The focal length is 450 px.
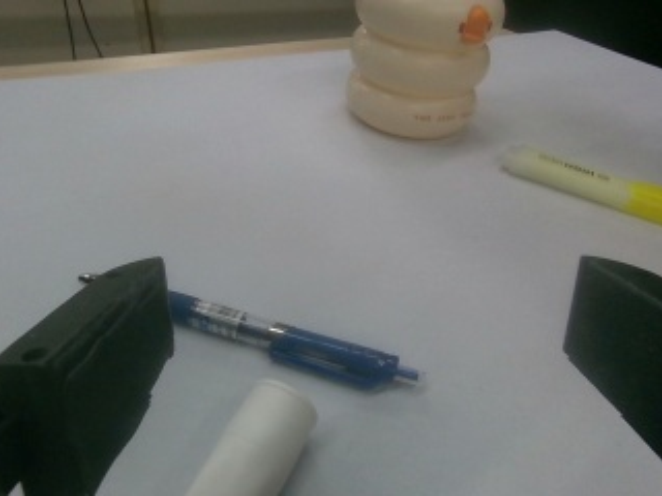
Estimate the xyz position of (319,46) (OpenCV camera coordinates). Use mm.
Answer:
(-14, -247, 550)

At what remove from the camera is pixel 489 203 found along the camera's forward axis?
0.927ft

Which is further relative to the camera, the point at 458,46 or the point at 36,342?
the point at 458,46

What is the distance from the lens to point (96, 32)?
4.204ft

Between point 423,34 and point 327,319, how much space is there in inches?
7.77

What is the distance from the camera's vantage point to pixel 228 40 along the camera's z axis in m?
1.526

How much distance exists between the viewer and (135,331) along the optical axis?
75 millimetres

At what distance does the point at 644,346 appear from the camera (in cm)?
7.2

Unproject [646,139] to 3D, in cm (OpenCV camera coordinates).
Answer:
(26.8, -9.2, 38.2)

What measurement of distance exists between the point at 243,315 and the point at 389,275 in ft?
0.255

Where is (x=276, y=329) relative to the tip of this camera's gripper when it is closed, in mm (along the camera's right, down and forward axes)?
(-30, 25, 66)

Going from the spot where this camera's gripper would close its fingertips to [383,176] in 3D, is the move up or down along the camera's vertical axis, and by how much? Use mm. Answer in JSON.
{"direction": "up", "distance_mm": 54}

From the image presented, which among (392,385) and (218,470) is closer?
(218,470)

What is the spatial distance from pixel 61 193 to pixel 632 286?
26.8 cm

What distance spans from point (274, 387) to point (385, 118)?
0.237 metres

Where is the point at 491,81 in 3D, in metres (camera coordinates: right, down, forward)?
(0.161, -0.168, 0.452)

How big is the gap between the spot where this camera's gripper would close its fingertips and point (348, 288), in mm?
101

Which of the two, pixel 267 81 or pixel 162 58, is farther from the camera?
pixel 162 58

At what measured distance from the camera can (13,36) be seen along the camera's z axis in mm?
1161

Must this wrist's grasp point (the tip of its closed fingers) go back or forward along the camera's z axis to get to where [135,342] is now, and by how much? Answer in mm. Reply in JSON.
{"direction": "back", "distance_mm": 38}

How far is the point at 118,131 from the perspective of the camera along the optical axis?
30.5cm

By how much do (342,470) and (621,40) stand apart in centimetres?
80.7

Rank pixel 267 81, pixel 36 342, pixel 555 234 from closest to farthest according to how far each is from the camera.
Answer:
pixel 36 342, pixel 555 234, pixel 267 81

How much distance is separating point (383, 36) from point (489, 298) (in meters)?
0.188

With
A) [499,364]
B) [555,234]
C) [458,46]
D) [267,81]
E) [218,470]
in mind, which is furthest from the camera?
[267,81]

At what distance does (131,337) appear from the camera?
0.243 ft

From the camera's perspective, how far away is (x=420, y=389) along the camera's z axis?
17.7cm
